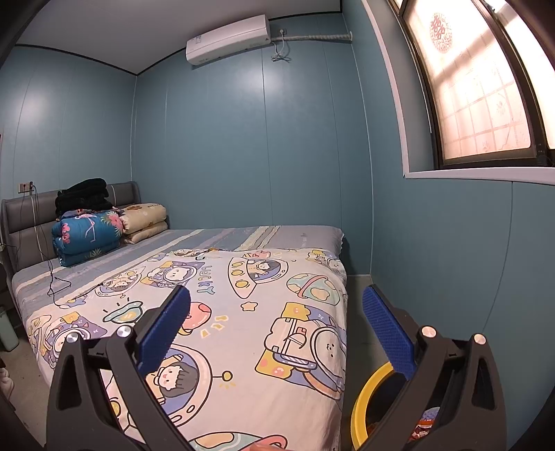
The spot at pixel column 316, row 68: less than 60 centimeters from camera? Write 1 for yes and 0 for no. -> 0
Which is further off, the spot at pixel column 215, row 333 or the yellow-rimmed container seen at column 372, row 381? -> the spot at pixel column 215, row 333
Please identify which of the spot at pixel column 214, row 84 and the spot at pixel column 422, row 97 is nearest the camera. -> the spot at pixel column 422, row 97
